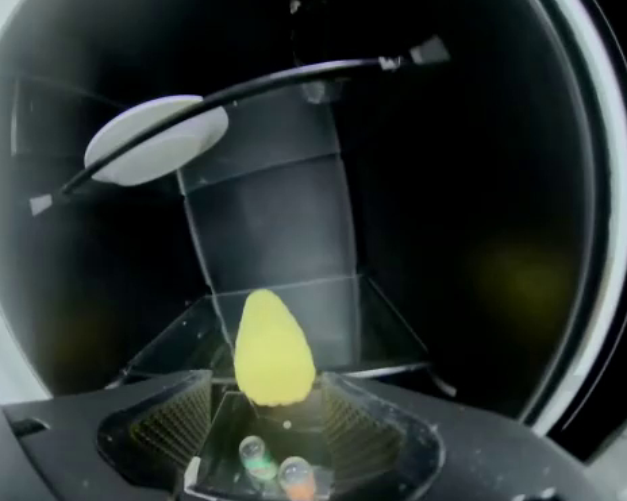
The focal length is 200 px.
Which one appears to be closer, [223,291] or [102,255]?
[102,255]

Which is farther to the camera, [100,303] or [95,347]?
[100,303]

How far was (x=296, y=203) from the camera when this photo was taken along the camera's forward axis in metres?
0.33

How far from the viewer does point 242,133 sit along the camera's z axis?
30.6 centimetres

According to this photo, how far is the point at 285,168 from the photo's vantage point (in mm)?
320

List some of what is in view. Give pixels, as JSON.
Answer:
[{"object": "glass shelf", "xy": [379, 326]}]

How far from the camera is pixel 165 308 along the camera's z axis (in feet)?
0.78

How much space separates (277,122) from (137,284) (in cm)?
32.0

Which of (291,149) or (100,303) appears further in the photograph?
(291,149)

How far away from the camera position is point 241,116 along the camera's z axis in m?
0.30

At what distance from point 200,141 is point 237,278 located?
9.98 inches

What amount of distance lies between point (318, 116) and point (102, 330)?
0.41m

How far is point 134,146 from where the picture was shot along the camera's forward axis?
0.373 feet

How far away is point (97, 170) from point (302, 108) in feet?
0.96

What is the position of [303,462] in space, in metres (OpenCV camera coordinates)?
(0.002, 0.370, 0.251)

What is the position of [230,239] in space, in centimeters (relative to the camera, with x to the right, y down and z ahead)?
(-14.6, -2.2, 34.2)

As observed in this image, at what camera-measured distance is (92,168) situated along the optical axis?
0.11 metres

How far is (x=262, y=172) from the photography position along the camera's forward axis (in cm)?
32.1
